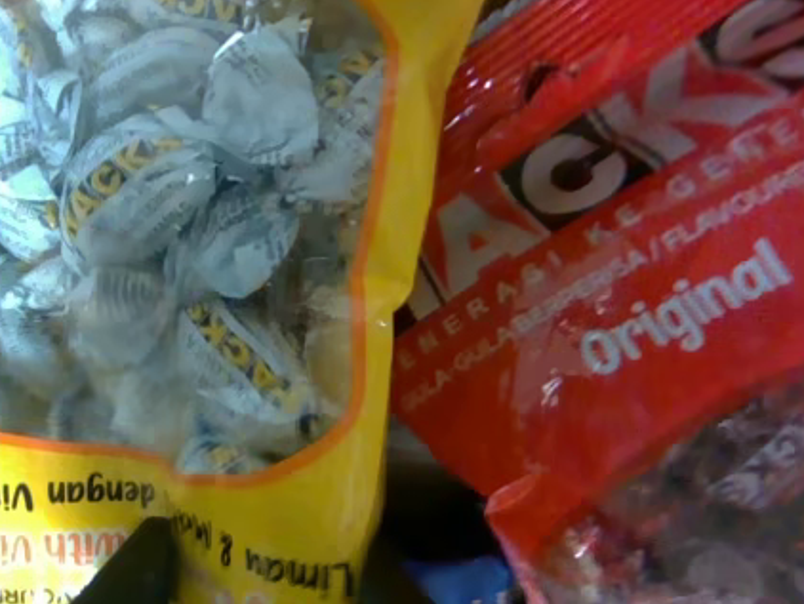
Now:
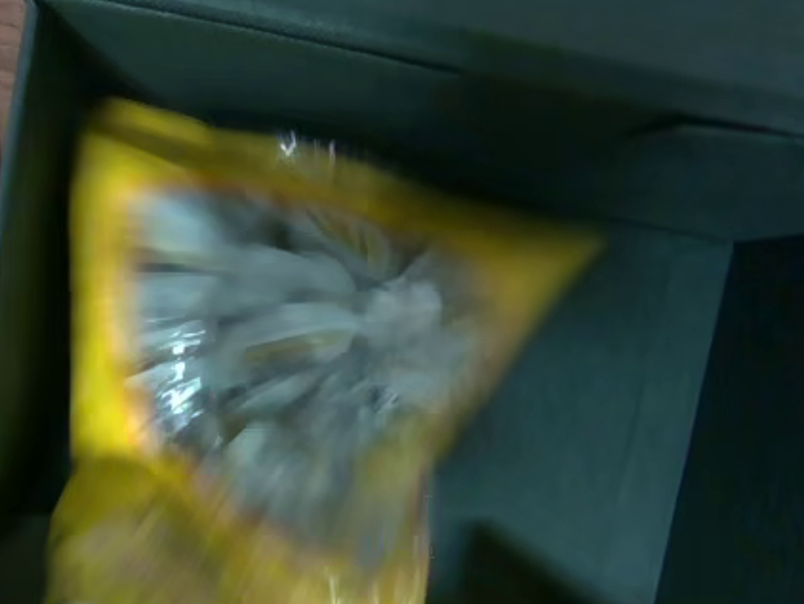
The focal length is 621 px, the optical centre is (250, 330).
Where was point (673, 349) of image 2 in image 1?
out of view
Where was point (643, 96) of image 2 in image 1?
out of view
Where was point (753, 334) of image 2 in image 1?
out of view
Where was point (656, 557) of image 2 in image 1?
out of view
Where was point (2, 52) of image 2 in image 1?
out of view
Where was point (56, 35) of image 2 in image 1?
out of view
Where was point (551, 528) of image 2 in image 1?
out of view
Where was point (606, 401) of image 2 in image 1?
out of view
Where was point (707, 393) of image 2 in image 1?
out of view
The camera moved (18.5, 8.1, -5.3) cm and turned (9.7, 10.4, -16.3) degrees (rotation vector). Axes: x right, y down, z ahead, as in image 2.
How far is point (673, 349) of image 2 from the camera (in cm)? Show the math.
Match in image 1: out of view, so can't triangulate
Estimated depth ~ 19.0 cm
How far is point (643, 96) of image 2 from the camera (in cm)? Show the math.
Match in image 1: out of view, so can't triangulate
Estimated depth ~ 10.8 cm
